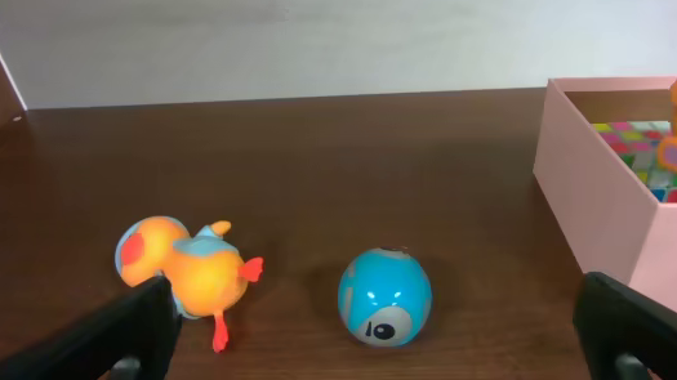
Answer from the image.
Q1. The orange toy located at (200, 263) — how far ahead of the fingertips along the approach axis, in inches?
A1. 5.6 inches forward.

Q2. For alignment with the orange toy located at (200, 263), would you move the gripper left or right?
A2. Left!

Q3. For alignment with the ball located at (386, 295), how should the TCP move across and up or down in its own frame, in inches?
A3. It's 0.1 inches right and 4.3 inches down in the gripper's frame.

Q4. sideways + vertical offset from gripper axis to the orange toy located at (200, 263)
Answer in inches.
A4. Move 4.6 inches left and 4.5 inches down.

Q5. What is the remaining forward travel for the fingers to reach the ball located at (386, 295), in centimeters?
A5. The ball located at (386, 295) is 10.9 centimeters ahead.

